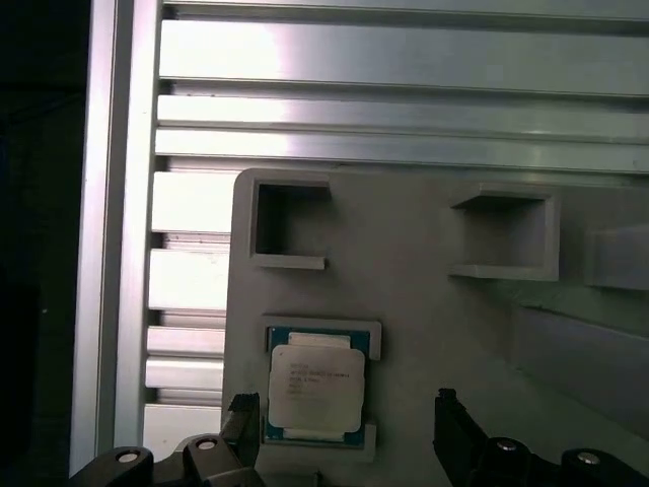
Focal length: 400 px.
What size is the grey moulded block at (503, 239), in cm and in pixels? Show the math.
Physical size ~ 3.8 cm
Endpoints: (502, 278), (505, 183)
Size in the image = sqrt((505 - 502)**2 + (278 - 183)**2) = 95 px
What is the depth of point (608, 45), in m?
0.206
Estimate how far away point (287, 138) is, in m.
0.208
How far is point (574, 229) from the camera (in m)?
0.199
